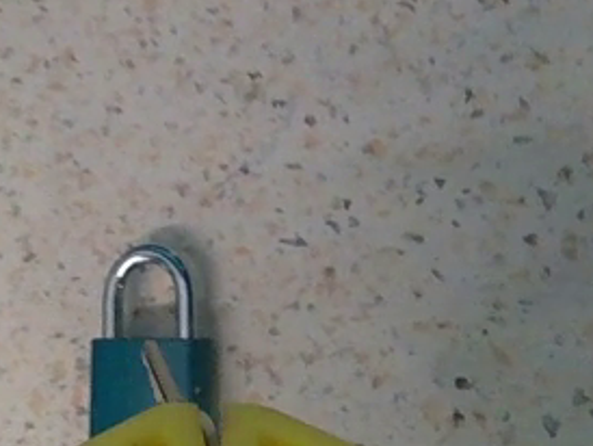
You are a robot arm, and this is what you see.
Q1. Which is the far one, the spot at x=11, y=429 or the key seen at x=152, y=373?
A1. That would be the spot at x=11, y=429.

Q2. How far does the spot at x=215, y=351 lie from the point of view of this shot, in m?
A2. Approximately 0.163 metres.

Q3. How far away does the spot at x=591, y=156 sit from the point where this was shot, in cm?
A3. The camera is 13.8 centimetres from the spot at x=591, y=156.

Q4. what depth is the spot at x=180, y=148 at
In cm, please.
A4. It's roughly 17.2 centimetres from the lens.

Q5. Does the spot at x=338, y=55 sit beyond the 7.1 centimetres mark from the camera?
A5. yes

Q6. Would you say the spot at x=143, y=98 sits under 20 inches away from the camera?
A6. yes

